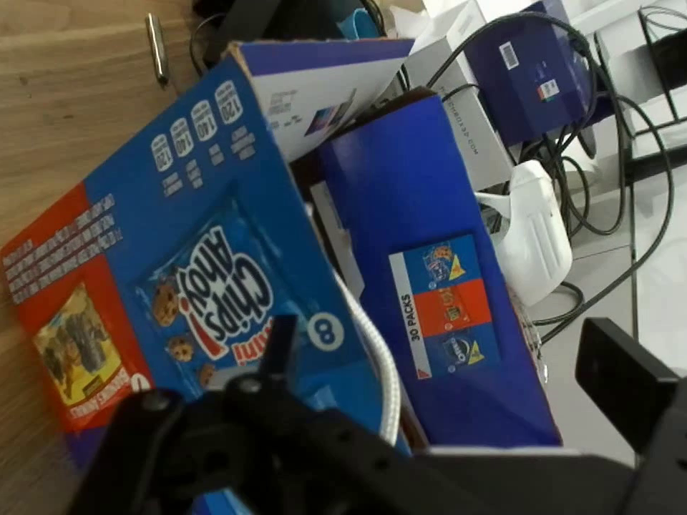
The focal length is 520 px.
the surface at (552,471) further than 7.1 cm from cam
yes
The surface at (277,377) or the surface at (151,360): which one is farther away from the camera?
the surface at (151,360)
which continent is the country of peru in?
south america
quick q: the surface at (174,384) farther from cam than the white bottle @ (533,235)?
no
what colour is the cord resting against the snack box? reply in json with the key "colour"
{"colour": "white"}
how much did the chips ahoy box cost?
can't tell from the photo
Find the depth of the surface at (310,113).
23.9 cm
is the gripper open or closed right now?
it looks open, with its two dark fingers spread apart.
